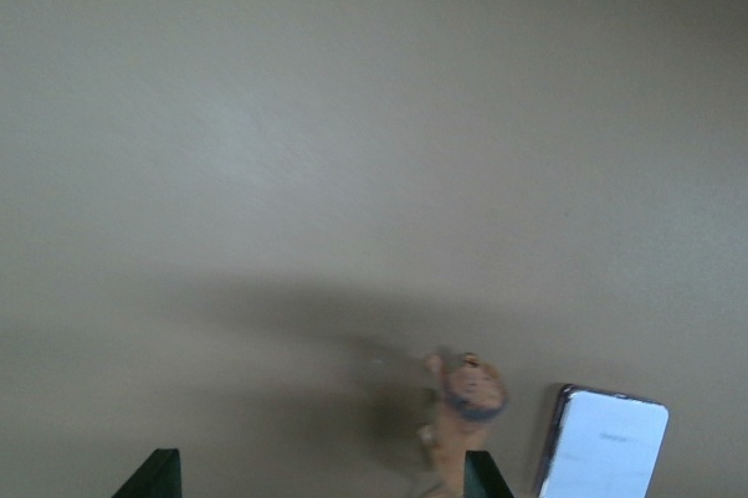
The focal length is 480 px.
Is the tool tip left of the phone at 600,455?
Yes
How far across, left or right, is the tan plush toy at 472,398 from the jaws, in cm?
7.4 to the right
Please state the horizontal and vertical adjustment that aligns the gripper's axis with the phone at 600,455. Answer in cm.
18.5 to the right, 7.8 down
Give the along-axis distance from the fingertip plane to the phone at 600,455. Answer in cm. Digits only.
17.0
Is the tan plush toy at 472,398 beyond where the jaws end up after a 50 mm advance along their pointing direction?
Yes
